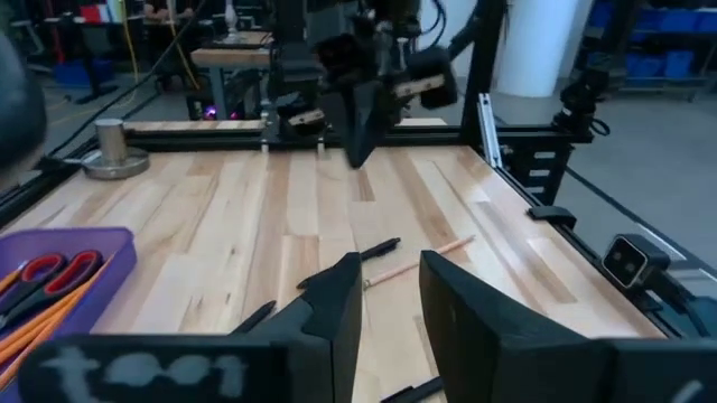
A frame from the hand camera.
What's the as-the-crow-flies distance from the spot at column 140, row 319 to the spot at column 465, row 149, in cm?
About 62.7 cm.

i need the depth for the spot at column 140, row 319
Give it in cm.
About 34.0 cm.

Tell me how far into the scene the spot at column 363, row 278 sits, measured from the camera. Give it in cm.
About 40.2 cm.

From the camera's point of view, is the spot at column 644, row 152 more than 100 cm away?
Yes.

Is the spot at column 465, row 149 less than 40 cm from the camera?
No.

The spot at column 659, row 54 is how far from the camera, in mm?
About 4180 mm.

